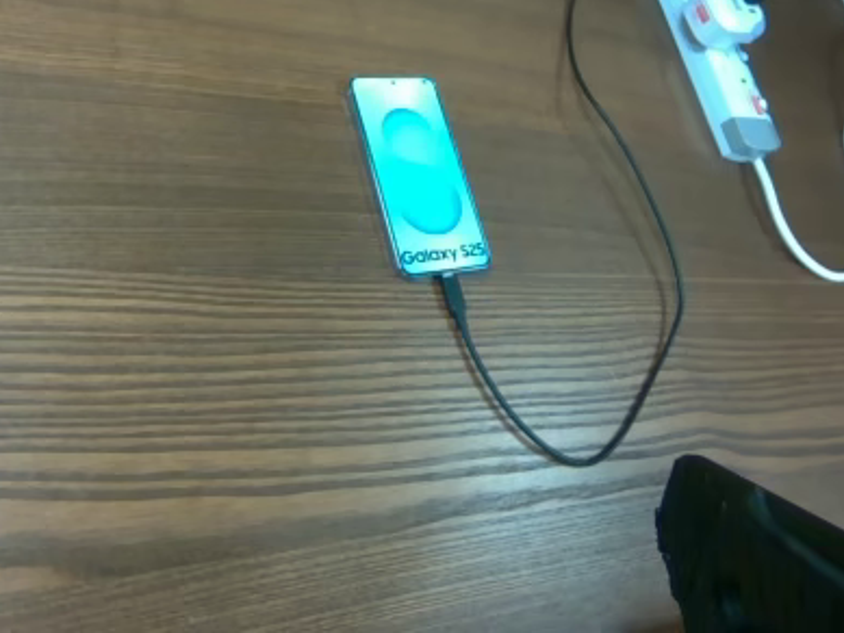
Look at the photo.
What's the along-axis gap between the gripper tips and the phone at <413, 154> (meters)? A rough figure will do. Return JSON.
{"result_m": 0.38}
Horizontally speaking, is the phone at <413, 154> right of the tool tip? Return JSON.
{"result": true}
